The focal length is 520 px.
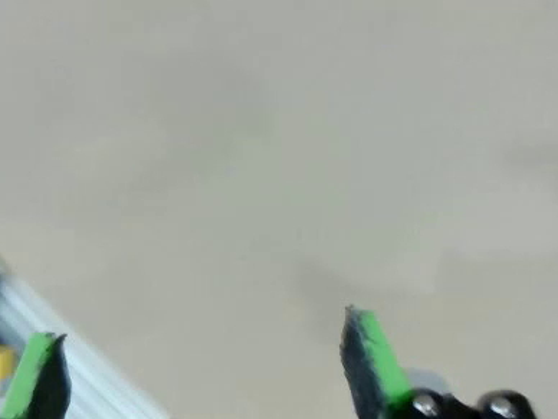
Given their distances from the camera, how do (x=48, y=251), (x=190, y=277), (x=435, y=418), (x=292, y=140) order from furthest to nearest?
1. (x=48, y=251)
2. (x=190, y=277)
3. (x=292, y=140)
4. (x=435, y=418)

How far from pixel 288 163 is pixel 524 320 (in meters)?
0.15

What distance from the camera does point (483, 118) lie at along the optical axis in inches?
9.12

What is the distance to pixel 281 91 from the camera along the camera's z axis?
264mm

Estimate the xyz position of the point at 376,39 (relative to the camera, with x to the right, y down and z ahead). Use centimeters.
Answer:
(4.9, -8.3, 24.3)

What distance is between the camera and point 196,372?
316 mm

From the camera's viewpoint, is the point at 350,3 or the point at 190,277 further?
the point at 190,277

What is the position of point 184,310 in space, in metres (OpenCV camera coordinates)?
(-0.057, 0.062, 0.310)

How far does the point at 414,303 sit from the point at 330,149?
90 mm

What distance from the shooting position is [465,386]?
255mm

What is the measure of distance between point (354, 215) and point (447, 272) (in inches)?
2.22

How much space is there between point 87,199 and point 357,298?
185 mm

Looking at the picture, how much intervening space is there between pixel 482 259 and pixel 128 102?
0.718 feet

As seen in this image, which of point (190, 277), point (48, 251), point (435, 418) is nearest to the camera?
point (435, 418)

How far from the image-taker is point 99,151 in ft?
1.03

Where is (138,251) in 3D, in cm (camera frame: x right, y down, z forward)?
(-8.8, 2.7, 31.5)

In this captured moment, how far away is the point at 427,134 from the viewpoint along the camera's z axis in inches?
9.55

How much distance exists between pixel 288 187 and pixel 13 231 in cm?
22.4

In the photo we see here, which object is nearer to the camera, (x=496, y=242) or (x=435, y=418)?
(x=435, y=418)

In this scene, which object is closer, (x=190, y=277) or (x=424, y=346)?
(x=424, y=346)

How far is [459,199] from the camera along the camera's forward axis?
0.795 ft

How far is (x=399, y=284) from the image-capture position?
26.0cm

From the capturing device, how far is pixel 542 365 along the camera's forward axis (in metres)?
0.24
